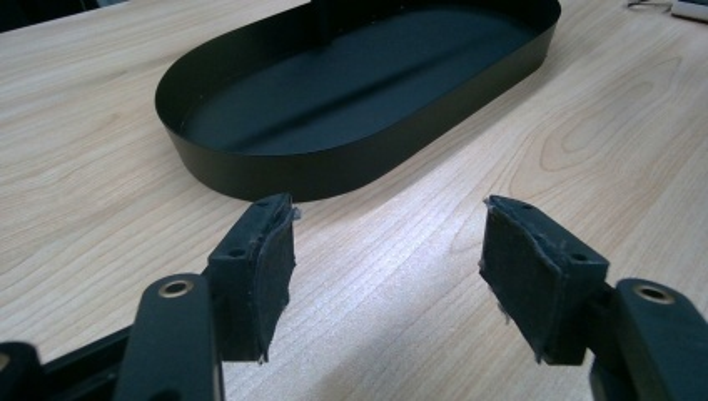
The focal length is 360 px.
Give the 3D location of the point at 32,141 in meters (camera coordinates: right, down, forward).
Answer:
(-0.204, -0.038, 0.228)

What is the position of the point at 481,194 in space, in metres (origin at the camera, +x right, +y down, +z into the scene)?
(0.062, -0.003, 0.177)

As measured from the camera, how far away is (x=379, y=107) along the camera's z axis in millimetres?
230

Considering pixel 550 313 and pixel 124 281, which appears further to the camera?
pixel 124 281

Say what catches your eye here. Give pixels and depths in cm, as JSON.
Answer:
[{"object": "wooden table", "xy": [101, 151], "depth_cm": 21.7}]

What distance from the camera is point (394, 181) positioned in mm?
186

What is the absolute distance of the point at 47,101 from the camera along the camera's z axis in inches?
10.35

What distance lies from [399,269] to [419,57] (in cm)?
18.5

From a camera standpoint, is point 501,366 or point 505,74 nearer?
point 501,366

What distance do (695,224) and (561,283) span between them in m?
0.143

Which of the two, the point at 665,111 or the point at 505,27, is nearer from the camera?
the point at 665,111

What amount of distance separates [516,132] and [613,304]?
0.162 metres

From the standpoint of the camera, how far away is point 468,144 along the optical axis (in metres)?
0.203

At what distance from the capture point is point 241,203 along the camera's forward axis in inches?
7.13

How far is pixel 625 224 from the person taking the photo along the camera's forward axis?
160 millimetres

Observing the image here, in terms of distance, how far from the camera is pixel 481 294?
14.1cm

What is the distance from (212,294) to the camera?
71 millimetres

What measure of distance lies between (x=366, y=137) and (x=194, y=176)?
0.317ft
